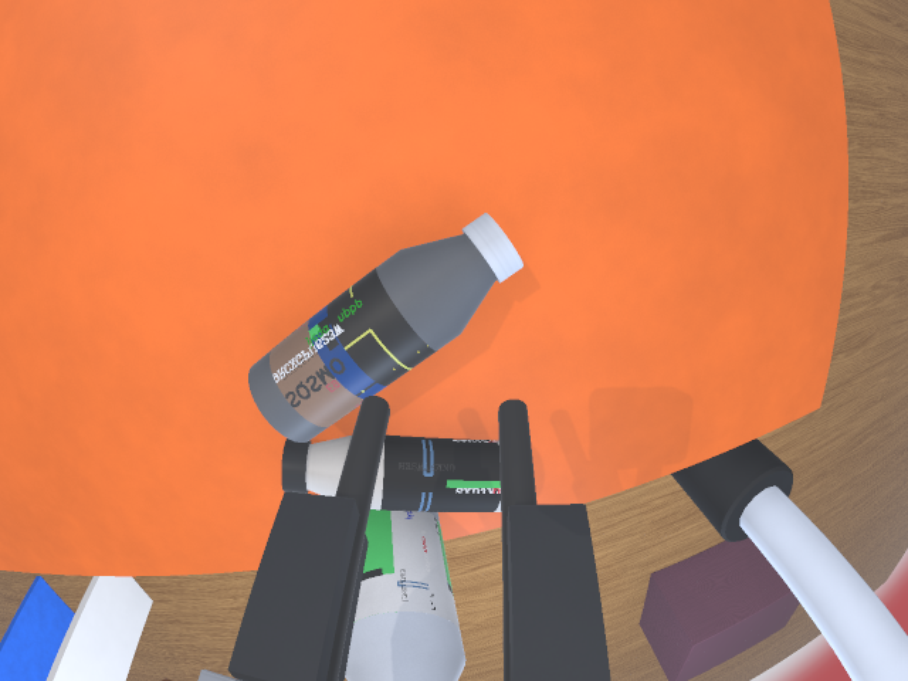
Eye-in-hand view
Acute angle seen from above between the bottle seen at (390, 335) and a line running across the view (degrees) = 35
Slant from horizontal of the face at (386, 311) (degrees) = 26
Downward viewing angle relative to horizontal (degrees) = 66
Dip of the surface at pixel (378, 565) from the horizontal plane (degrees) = 90
